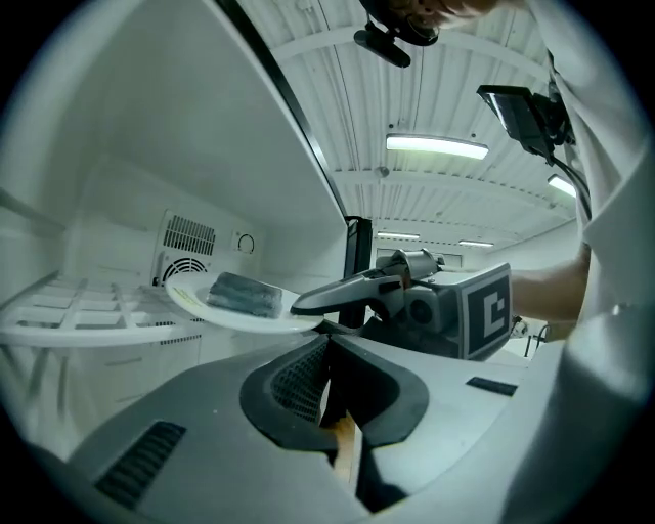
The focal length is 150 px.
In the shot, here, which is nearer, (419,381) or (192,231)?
(419,381)

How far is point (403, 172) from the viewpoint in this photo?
3.46 metres

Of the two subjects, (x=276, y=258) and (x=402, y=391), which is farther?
(x=276, y=258)

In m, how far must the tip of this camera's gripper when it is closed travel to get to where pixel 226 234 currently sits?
0.28

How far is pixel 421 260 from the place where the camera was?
0.437 ft

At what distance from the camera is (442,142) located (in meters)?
1.98

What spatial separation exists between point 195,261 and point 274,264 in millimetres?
174

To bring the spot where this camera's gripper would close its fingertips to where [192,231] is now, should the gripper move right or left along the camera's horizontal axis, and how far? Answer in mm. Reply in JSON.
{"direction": "left", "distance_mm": 223}

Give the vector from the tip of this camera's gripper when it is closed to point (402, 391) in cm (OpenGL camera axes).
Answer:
(2.1, 0.4, 6.3)

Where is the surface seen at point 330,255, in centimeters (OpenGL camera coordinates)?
(0.2, 2.0, -32.9)

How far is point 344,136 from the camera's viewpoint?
275.9 centimetres

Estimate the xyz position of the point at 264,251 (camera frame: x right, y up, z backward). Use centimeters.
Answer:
(-16.0, 3.3, -36.6)

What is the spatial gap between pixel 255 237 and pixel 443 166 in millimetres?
4479

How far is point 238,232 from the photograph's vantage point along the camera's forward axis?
0.29 m

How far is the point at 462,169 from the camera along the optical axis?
270.9cm

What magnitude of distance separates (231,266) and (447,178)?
4.88 m

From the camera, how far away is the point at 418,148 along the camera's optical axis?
2349 mm

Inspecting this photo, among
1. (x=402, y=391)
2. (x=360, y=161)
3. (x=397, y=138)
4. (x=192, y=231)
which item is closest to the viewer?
(x=402, y=391)

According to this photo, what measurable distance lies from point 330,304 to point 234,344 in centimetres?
28.6

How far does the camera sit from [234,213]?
0.26 metres

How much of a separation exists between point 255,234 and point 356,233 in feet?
0.77

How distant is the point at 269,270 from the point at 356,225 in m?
0.23

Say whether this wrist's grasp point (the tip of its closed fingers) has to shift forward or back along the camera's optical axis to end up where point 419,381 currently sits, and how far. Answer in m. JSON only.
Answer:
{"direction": "back", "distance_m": 0.059}

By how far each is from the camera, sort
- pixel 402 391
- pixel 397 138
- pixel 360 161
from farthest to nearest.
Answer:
pixel 360 161 → pixel 397 138 → pixel 402 391

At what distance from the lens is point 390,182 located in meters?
3.61

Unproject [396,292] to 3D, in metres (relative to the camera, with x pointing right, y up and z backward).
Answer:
(0.068, -0.028, -0.148)
